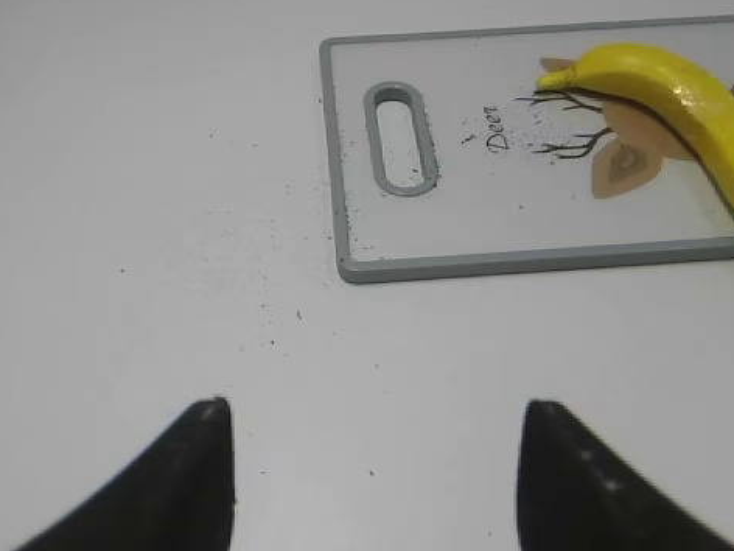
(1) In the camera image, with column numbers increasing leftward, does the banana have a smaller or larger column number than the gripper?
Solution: Smaller
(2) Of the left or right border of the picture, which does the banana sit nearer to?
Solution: Right
